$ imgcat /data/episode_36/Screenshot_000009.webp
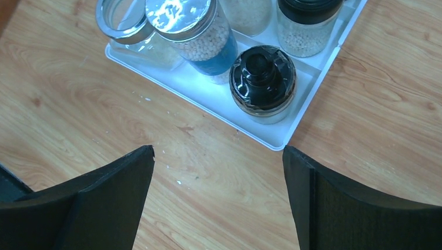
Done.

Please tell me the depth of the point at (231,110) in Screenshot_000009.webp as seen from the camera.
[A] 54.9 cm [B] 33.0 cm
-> [B]
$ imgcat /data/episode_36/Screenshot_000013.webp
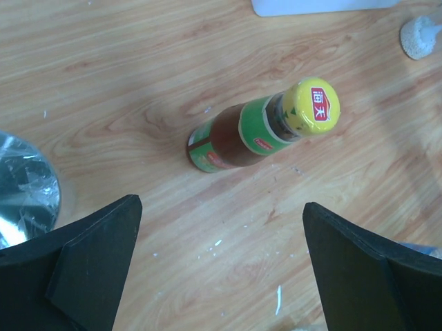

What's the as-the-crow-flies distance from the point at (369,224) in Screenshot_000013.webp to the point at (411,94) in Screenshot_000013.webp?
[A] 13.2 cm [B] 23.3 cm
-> [B]
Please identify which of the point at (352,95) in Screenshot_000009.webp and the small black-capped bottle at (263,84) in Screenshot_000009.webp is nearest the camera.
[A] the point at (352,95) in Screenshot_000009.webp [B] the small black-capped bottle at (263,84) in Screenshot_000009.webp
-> [B]
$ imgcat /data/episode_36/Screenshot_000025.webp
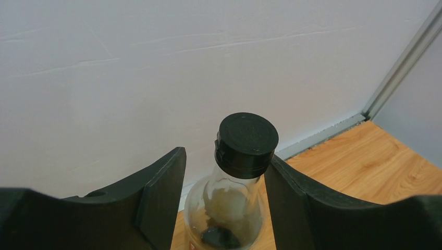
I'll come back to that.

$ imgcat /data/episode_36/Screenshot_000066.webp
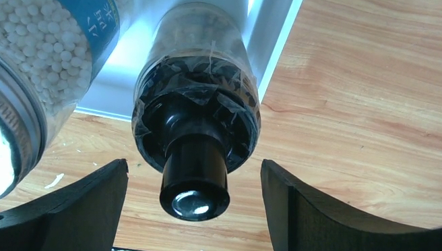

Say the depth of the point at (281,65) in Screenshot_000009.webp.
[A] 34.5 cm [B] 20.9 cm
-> [B]
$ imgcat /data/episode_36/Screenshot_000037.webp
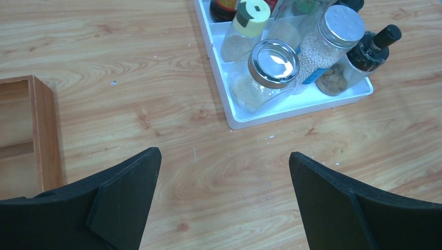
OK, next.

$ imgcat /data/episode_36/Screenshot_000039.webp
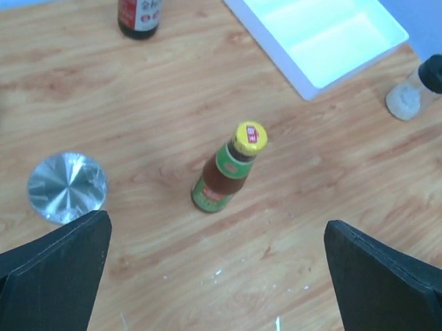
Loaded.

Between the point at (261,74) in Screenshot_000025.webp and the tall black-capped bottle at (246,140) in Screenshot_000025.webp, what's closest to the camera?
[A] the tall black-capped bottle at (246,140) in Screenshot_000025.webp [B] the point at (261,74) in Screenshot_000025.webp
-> [A]
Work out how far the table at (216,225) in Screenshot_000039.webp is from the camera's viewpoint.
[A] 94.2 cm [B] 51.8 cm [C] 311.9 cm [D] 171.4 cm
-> [B]
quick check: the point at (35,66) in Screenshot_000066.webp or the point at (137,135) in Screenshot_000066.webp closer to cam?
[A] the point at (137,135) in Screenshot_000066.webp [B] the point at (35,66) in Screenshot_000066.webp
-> [B]
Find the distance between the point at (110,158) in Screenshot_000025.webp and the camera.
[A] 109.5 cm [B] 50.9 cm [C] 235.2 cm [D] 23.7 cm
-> [D]
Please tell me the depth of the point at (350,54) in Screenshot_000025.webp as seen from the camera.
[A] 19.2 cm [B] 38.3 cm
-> [B]
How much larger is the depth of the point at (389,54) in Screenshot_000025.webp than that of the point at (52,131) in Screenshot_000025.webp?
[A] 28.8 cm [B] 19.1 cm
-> [A]
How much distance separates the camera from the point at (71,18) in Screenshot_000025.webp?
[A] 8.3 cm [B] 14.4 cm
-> [B]
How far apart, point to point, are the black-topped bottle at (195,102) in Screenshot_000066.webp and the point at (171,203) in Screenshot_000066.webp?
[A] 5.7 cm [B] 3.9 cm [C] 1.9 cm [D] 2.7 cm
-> [B]
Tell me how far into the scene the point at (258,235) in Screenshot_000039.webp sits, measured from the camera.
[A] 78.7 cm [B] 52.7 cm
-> [B]
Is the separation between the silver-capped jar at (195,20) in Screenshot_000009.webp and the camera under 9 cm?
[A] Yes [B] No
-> [B]
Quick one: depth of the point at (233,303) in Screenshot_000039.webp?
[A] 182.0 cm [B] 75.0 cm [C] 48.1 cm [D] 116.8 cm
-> [C]
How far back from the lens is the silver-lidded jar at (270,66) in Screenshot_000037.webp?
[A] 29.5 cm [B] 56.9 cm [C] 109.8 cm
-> [A]
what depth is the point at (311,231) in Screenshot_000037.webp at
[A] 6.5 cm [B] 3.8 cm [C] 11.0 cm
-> [C]
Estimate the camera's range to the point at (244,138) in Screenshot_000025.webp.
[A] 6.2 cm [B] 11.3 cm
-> [B]
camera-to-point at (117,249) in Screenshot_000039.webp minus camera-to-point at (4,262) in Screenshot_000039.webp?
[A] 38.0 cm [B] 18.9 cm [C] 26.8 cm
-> [A]
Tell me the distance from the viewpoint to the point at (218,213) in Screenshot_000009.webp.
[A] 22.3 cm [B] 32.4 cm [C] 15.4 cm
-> [B]
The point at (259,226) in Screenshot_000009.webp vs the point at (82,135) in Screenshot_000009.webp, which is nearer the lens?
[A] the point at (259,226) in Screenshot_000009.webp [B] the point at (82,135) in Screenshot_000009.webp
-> [A]
